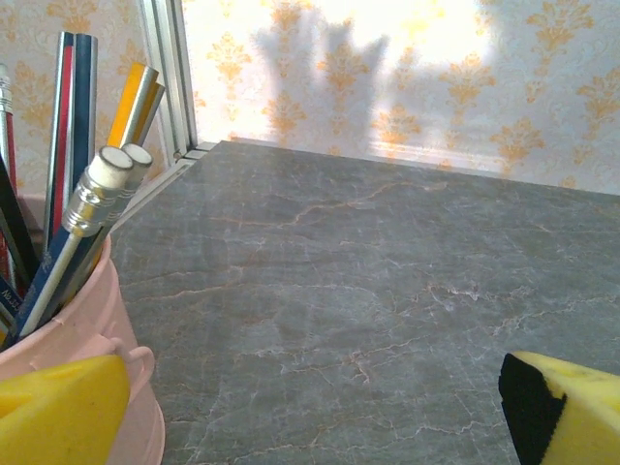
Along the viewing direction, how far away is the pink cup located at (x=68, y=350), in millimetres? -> Looks like 107 mm.
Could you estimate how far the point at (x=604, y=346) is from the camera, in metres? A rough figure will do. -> Roughly 0.24 m.
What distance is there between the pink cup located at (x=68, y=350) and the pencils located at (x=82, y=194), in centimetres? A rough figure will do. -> Roughly 5 cm.
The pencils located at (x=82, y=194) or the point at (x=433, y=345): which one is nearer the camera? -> Going with the pencils located at (x=82, y=194).
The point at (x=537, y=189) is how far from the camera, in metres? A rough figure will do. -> Somewhere near 0.42 m.
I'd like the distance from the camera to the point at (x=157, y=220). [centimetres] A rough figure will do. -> Somewhere near 34 cm.
